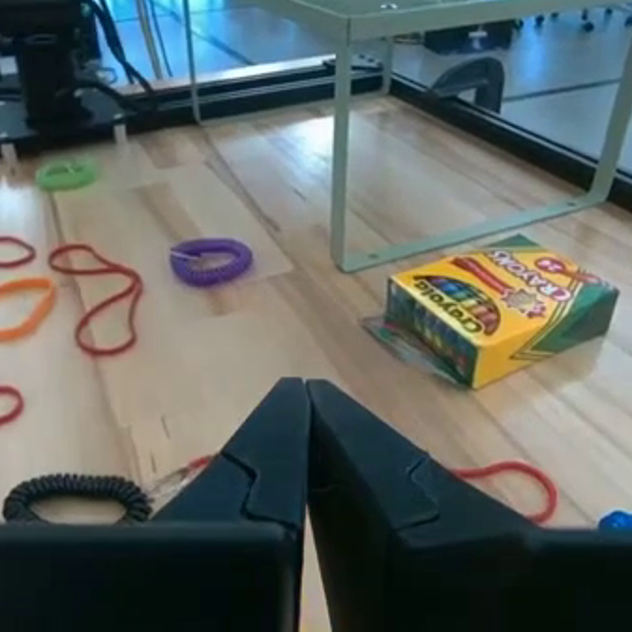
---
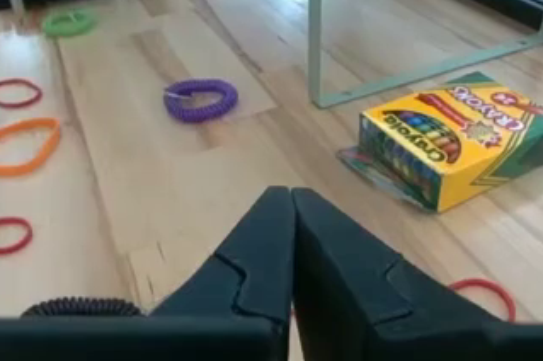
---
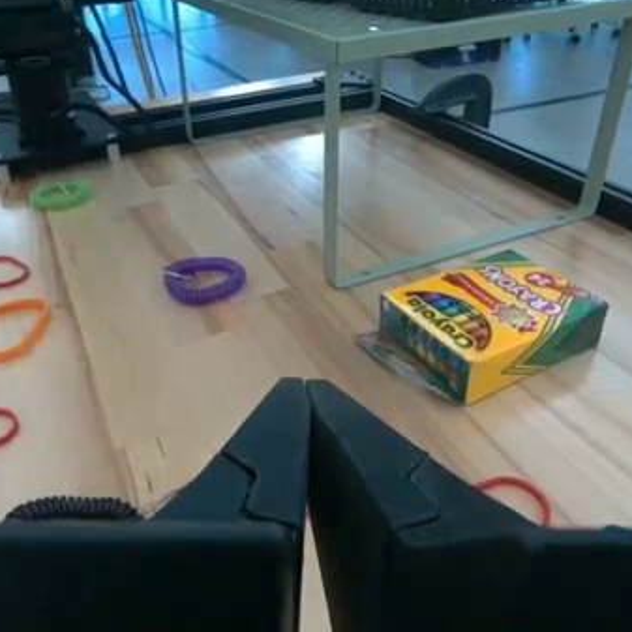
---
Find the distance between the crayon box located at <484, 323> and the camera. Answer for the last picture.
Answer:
Measured from the camera, the crayon box located at <484, 323> is 31.2 centimetres away.
